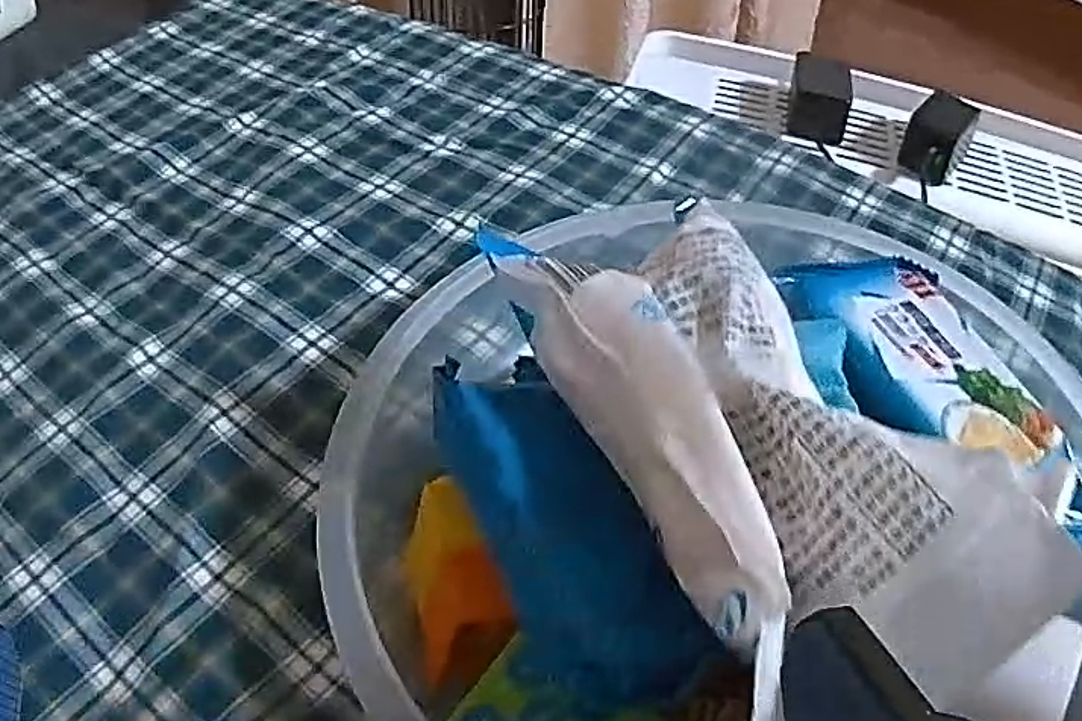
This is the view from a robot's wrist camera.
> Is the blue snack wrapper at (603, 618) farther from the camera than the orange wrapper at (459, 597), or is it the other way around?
orange wrapper
